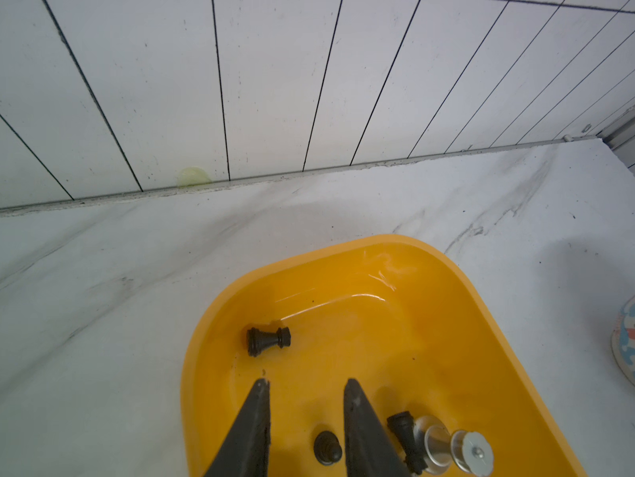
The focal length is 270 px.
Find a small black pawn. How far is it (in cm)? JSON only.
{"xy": [262, 340], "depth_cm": 16.6}
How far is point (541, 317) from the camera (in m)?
0.231
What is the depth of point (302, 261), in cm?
14.4
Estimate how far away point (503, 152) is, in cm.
32.3
